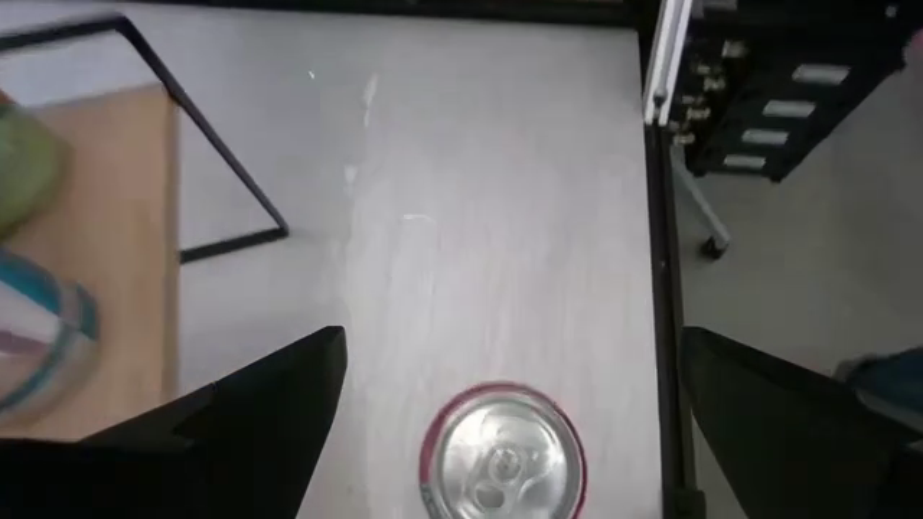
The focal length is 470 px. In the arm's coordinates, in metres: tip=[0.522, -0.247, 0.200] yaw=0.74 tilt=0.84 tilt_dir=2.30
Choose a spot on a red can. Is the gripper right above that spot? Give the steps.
Red can: at (504, 463)
Spot straight below the gripper: (491, 411)
Error right in the picture ~ 0.004 m
Error up in the picture ~ -0.020 m
Picture right, in the arm's axes = (cos(yaw), sin(yaw)) = (cos(0.74), sin(0.74)) = (0.738, 0.674)
Picture up, in the arm's axes = (-sin(yaw), cos(yaw)) = (-0.674, 0.738)
Move = error right * picture right + error up * picture up = 0.004 * (0.738, 0.674) + (-0.020) * (-0.674, 0.738) = (0.016, -0.012) m
New position = tip + move = (0.522, -0.247) + (0.016, -0.012) = (0.538, -0.259) m
Distance to move = sqrt(0.016**2 + (-0.012)**2) = 0.02000 m
Lined up (within 0.02 m)? 0.02000 >= 0.02, so no
